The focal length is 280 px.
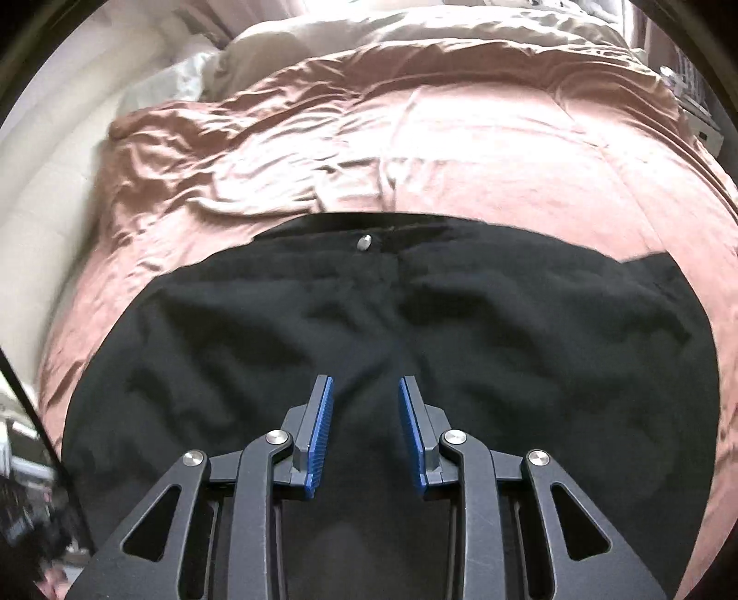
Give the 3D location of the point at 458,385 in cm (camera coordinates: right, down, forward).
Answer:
(5.6, 4.4, 16.3)

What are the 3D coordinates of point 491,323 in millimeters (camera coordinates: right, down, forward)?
(80, 7, 170)

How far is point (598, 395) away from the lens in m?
0.132

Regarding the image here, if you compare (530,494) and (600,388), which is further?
(600,388)

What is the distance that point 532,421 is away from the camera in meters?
0.141

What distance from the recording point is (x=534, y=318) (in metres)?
0.160

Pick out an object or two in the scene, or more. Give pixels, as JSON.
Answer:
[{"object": "pinkish-brown cover", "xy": [461, 153]}]

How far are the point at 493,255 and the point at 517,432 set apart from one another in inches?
4.79

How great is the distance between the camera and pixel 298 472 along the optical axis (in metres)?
0.071

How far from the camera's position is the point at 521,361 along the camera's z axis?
15.8 centimetres

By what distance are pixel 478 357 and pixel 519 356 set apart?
2.7cm

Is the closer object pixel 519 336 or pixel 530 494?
pixel 530 494

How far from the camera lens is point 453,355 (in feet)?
0.568

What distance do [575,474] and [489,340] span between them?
0.106 metres

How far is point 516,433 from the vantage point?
141 millimetres

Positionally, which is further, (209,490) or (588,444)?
(588,444)

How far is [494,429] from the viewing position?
0.478 feet
